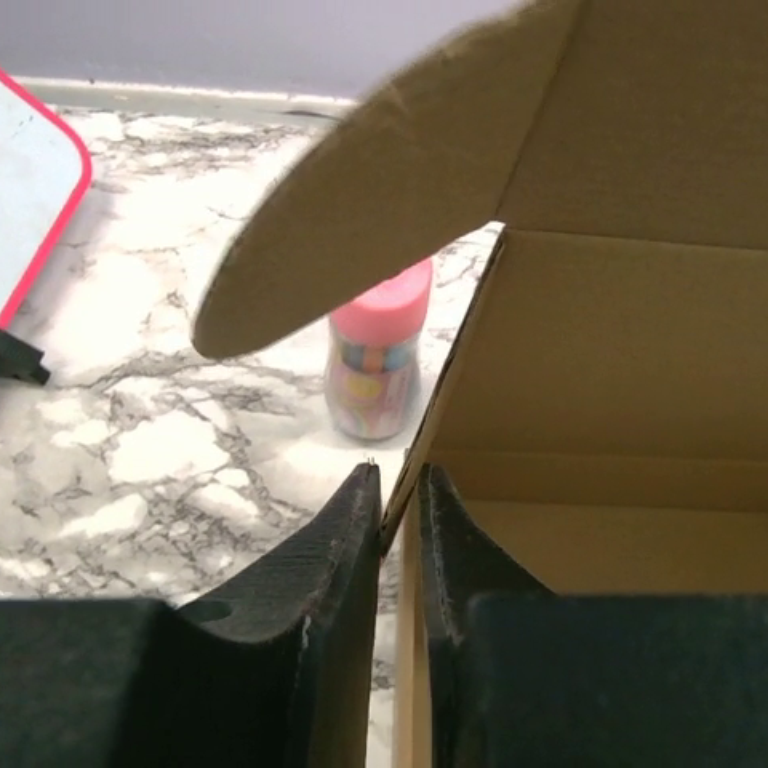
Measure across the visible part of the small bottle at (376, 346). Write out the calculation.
True size ≈ 3.7 cm
Edges: (330, 341), (416, 351)
Apparent size = √((416 − 330)² + (351 − 341)²) = 87 px
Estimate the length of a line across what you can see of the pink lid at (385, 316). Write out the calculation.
True size ≈ 3.9 cm
Edges: (346, 338), (429, 292)
Apparent size = √((429 − 346)² + (338 − 292)²) = 95 px
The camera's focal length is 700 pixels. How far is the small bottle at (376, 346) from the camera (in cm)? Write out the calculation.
Depth = focal length × true size ÷ apparent size = 700 × 3.7 ÷ 87 = 29.8 cm
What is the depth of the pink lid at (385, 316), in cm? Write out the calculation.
Depth = focal length × true size ÷ apparent size = 700 × 3.9 ÷ 95 = 28.7 cm
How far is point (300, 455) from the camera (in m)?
0.359
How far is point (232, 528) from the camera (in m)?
0.337
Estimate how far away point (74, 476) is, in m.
0.342
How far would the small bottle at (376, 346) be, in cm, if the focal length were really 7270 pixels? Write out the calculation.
Depth = focal length × true size ÷ apparent size = 7270 × 3.7 ÷ 87 = 309.2 cm
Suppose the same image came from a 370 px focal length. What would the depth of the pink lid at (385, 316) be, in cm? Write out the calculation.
Depth = focal length × true size ÷ apparent size = 370 × 3.9 ÷ 95 = 15.2 cm
